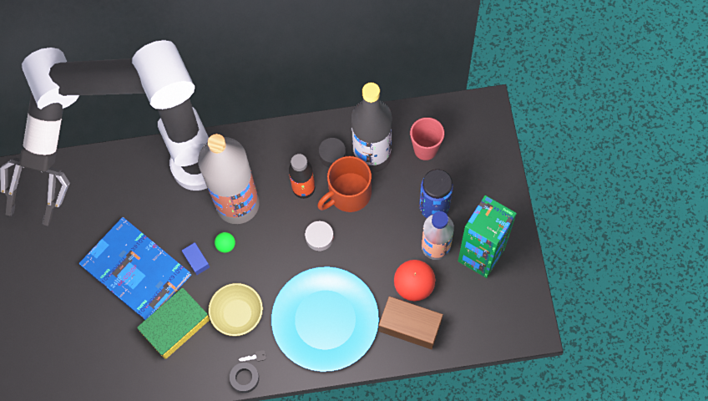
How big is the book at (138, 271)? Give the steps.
Physical size ≈ 18.3 cm
Endpoints: (101, 240), (169, 297)
Apparent size = √((169 - 101)² + (297 - 240)²) = 89 px
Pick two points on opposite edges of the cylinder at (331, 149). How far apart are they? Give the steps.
Physical size ≈ 5.6 cm
Endpoints: (320, 158), (342, 143)
Apparent size = √((342 - 320)² + (158 - 143)²) = 27 px
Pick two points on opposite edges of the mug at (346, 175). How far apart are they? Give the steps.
Physical size ≈ 10.7 cm
Endpoints: (343, 210), (348, 156)
Apparent size = √((348 - 343)² + (210 - 156)²) = 54 px
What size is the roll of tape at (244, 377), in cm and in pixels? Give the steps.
Physical size ≈ 5.5 cm
Endpoints: (244, 362), (244, 392)
Apparent size = 392 - 362 = 30 px
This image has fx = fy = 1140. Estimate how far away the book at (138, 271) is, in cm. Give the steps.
Distance = focal length × physical size / apparent size = 1140 × 18.3 / 89 = 234.4 cm
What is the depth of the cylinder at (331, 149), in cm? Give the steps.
Distance = focal length × physical size / apparent size = 1140 × 5.6 / 27 = 236.4 cm
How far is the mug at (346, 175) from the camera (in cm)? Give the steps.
Distance = focal length × physical size / apparent size = 1140 × 10.7 / 54 = 225.9 cm
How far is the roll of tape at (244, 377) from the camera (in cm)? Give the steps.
Distance = focal length × physical size / apparent size = 1140 × 5.5 / 30 = 209.0 cm
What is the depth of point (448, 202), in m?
2.188
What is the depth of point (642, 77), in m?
3.321
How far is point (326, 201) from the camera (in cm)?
227.6
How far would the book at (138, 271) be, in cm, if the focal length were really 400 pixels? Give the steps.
Distance = focal length × physical size / apparent size = 400 × 18.3 / 89 = 82.2 cm
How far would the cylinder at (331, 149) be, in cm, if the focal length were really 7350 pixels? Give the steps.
Distance = focal length × physical size / apparent size = 7350 × 5.6 / 27 = 1524.4 cm
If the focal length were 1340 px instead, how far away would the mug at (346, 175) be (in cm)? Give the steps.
Distance = focal length × physical size / apparent size = 1340 × 10.7 / 54 = 265.5 cm
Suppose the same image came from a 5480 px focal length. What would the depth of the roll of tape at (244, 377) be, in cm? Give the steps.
Distance = focal length × physical size / apparent size = 5480 × 5.5 / 30 = 1004.7 cm
